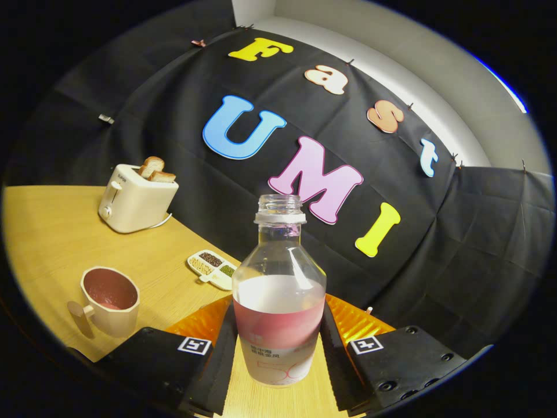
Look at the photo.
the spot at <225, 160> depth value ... 74.4 centimetres
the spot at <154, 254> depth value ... 39.7 centimetres
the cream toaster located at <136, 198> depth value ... 36.4 centimetres
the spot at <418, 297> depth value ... 63.4 centimetres
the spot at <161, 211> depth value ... 51.6 centimetres
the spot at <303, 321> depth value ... 9.1 centimetres
